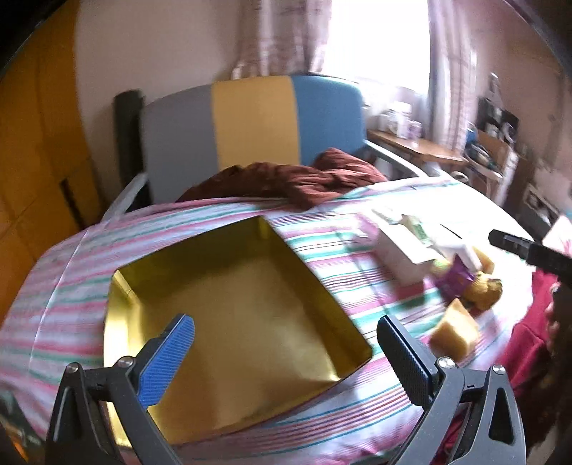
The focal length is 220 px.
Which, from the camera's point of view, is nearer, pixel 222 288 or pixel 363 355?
pixel 363 355

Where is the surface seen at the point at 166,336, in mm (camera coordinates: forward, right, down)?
(82, -52, 38)

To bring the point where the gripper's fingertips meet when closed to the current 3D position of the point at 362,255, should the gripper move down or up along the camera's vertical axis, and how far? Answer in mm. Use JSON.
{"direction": "up", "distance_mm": 26}

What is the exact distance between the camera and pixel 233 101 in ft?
2.667

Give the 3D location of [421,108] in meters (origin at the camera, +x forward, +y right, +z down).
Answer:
(1.197, 1.068, -1.102)

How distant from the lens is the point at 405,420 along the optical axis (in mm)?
156

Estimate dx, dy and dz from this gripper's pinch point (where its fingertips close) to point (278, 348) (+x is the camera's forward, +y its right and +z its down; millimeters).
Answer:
(112, -7, 83)

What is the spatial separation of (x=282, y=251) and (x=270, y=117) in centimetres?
81.9

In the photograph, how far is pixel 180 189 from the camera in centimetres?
94.7

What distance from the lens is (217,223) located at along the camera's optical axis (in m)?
0.447

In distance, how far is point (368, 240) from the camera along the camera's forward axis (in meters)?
0.390

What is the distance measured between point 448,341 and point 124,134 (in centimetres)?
137.8

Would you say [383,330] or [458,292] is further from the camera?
[458,292]

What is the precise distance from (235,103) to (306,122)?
0.346 meters

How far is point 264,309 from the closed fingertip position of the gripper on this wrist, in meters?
0.165

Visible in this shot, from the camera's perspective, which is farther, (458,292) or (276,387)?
(458,292)

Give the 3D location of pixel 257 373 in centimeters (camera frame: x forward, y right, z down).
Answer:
(21.9, -3.0, 14.0)

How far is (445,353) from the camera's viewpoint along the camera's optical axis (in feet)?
0.670

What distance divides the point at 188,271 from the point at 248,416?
0.814 ft

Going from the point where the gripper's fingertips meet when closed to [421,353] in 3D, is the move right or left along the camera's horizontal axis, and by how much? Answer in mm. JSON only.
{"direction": "right", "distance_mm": 55}

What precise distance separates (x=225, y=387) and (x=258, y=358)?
2.08 inches

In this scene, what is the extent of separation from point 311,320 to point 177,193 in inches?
37.58

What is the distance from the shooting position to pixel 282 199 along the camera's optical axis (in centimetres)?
50.2

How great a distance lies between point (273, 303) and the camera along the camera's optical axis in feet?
0.968

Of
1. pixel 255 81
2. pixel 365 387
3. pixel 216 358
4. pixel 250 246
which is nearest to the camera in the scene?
pixel 365 387

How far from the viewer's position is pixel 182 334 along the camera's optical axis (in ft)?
0.313

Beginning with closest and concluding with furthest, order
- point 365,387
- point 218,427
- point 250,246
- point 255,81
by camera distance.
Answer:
point 218,427 < point 365,387 < point 250,246 < point 255,81
